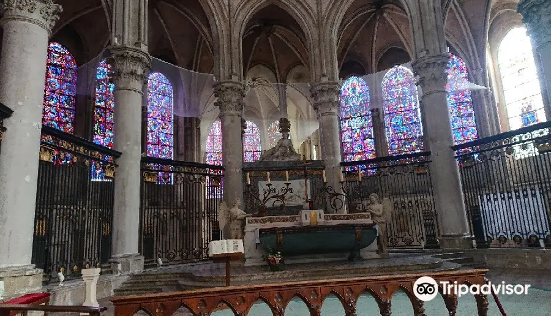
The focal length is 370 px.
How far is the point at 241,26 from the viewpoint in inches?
609

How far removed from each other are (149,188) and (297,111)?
493 inches

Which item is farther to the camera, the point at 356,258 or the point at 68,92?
the point at 68,92

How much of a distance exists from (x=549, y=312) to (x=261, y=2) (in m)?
14.6

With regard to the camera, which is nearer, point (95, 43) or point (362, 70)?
point (95, 43)

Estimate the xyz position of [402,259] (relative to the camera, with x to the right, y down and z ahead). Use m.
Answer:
(3.43, 2.74, 9.93)

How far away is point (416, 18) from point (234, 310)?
13347 mm

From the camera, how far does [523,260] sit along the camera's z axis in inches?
367

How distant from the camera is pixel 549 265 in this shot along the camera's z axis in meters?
8.81

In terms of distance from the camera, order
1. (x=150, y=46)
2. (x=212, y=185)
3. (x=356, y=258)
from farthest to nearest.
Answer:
(x=150, y=46) → (x=212, y=185) → (x=356, y=258)

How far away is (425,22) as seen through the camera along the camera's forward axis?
1334 centimetres

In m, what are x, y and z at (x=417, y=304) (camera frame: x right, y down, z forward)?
(1.35, 1.38, 3.48)

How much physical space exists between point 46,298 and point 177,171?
786 cm

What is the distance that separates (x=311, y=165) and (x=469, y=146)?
226 inches

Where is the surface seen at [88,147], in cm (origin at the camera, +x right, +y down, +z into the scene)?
(-452, -26, 887)

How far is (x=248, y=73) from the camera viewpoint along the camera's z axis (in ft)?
79.4

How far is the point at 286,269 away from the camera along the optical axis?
29.3ft

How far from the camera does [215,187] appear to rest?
584 inches

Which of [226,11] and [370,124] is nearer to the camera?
[226,11]

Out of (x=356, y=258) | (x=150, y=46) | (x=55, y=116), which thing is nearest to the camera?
(x=356, y=258)

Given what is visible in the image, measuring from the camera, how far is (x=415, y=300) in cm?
351

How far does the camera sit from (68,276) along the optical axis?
26.6 feet

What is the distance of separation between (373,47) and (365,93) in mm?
2793
